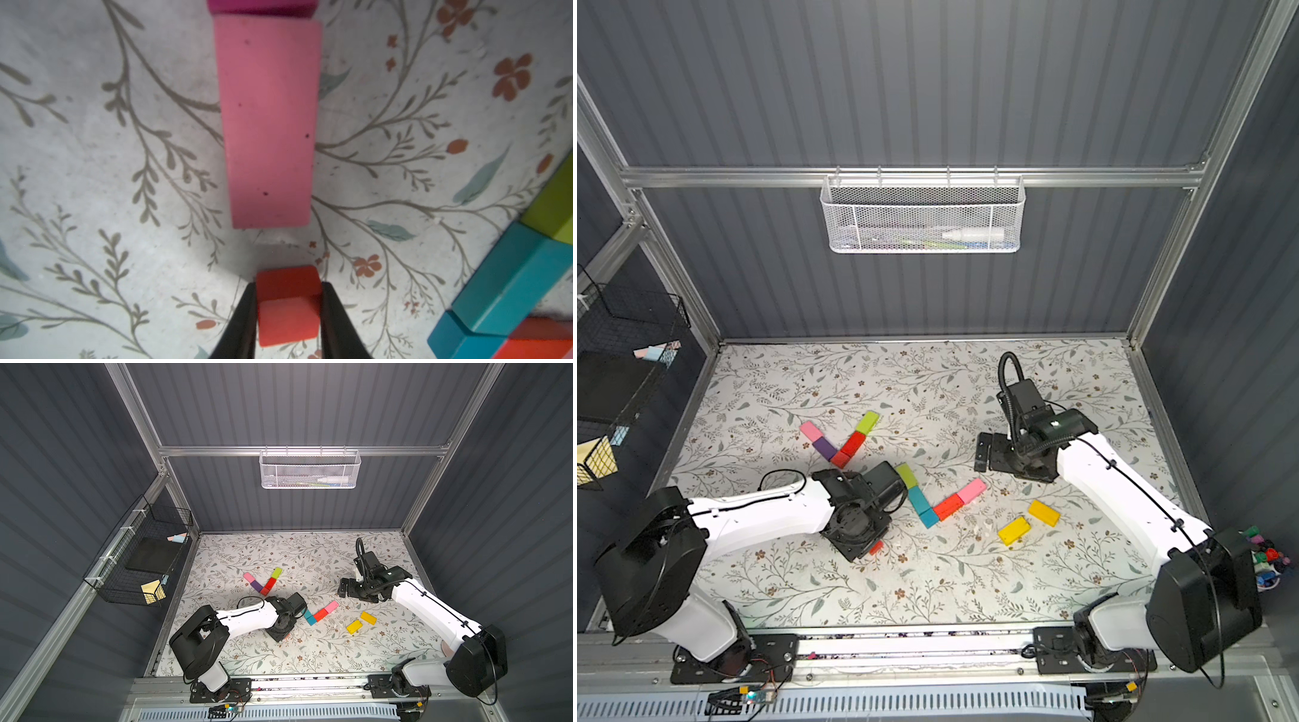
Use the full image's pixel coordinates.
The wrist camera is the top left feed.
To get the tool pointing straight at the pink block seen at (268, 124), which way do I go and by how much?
left by 5 mm, then up by 74 mm
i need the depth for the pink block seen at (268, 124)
61 mm
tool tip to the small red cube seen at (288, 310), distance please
8 mm
